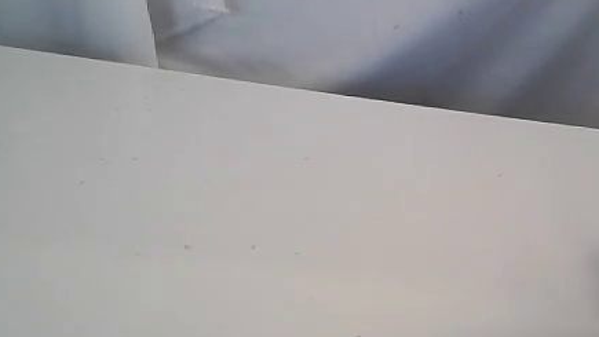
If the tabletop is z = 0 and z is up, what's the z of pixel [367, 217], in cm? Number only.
0.0

